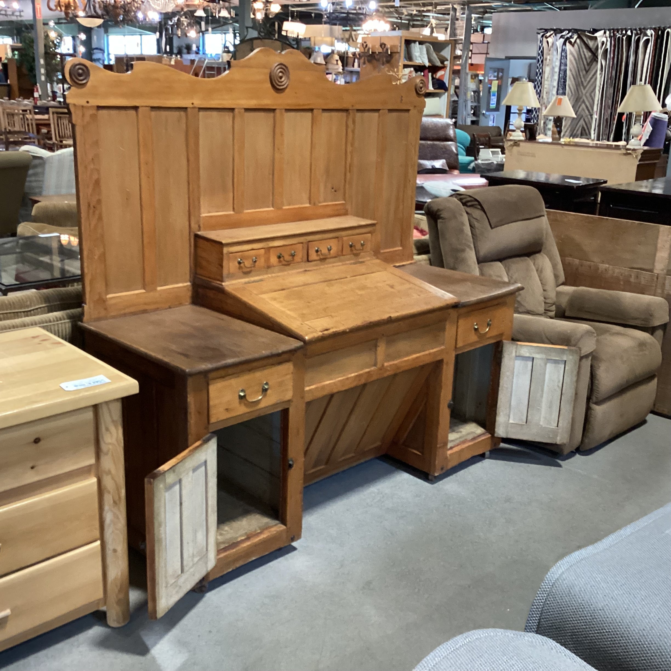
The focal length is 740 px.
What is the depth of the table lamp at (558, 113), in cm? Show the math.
Edges: (565, 95), (552, 140)
True size ≈ 42.3 cm
Size in the image = √((565 - 552)² + (140 - 95)²) = 47 px
Distance = focal length · true size / size in the image = 740 · 42.3 / 47 = 666.0 cm
